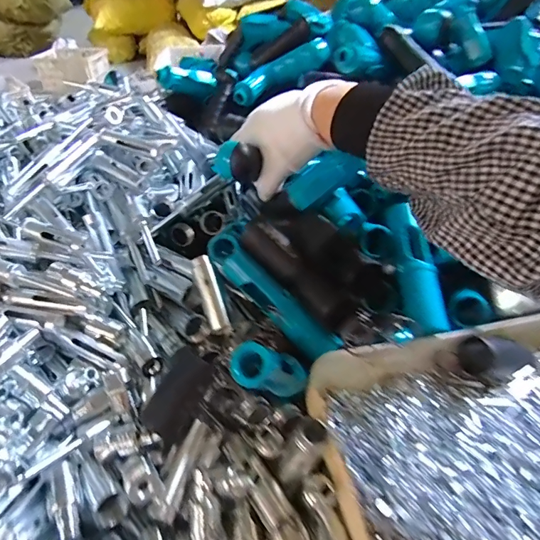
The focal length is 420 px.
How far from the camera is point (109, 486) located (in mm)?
293

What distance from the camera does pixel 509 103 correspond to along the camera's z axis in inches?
9.62

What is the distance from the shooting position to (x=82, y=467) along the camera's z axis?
31.0 centimetres

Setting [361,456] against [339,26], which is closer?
[361,456]

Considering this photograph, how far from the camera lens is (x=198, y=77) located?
594 mm

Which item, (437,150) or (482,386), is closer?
(437,150)

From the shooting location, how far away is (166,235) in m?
0.426

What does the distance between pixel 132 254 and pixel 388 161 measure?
25.1 centimetres

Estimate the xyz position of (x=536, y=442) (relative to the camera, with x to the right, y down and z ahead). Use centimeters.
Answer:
(20.9, 13.5, 34.4)

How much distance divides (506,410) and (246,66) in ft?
1.840

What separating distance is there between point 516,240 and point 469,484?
0.615 feet

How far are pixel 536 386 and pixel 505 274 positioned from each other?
0.224m

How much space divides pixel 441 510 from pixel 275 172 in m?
0.290

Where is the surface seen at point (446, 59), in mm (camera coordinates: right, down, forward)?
(237, -285, 560)

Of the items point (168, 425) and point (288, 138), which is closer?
point (168, 425)

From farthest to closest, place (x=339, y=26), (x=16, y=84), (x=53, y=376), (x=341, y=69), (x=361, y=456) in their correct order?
(x=16, y=84)
(x=339, y=26)
(x=341, y=69)
(x=53, y=376)
(x=361, y=456)

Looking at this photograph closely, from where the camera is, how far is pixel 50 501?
0.282m

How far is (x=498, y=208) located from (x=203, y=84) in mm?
493

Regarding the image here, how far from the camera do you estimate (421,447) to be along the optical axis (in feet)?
1.110

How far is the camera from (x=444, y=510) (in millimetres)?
294

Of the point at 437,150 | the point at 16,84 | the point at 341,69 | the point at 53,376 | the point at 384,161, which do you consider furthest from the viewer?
the point at 16,84

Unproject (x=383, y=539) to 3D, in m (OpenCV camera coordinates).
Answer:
(0.072, 0.171, 0.278)

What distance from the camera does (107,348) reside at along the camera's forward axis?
1.163 ft
